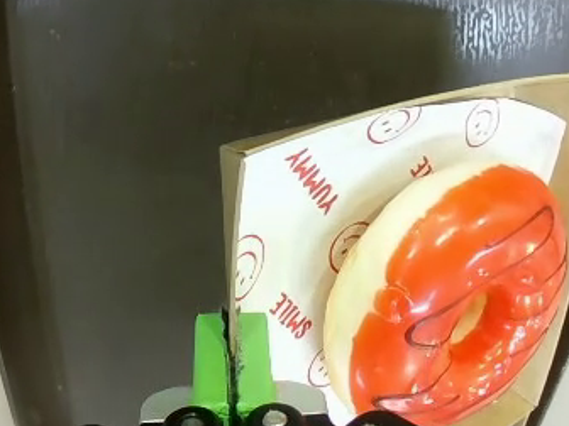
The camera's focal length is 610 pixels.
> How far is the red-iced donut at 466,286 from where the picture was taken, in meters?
0.160 m
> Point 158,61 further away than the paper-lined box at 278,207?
yes
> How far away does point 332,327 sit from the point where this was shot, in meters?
0.161 m
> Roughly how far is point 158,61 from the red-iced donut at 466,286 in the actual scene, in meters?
0.146 m
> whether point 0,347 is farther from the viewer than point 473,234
yes
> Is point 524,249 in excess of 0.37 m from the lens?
no
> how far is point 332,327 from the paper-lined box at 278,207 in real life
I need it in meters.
0.039 m
